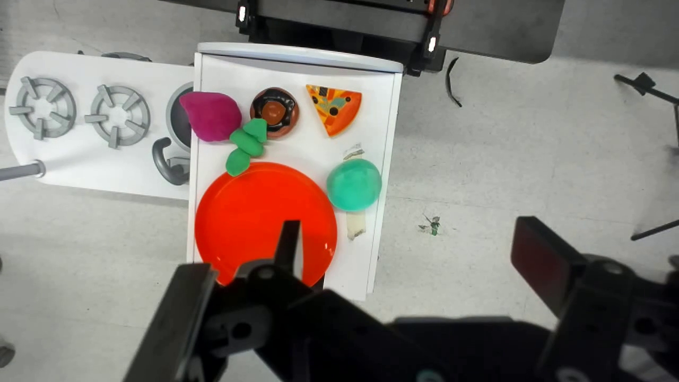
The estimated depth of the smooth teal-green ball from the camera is 18 in.
